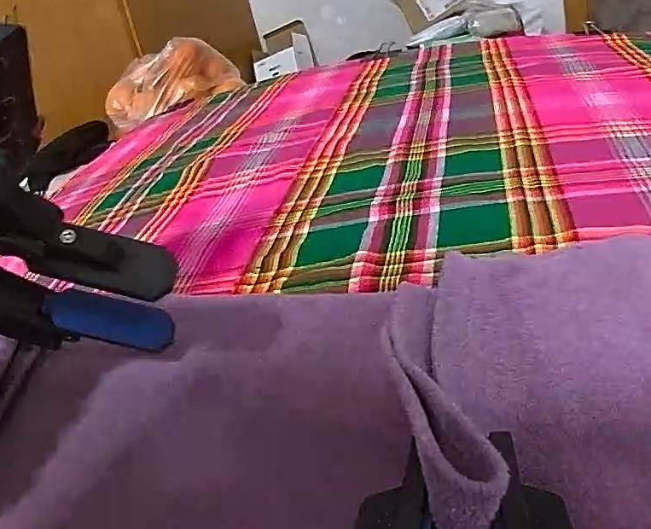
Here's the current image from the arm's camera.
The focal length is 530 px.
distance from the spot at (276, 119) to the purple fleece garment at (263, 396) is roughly 15.4 inches
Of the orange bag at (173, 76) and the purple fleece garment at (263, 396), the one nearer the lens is the purple fleece garment.
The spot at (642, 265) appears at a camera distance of 5.7 inches.
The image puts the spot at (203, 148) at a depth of 20.4 inches.
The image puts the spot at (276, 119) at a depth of 20.6 inches.
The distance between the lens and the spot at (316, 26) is 60.4 inches.
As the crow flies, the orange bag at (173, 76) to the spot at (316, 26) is 28.8 inches.
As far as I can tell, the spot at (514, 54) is 20.2 inches from the camera.
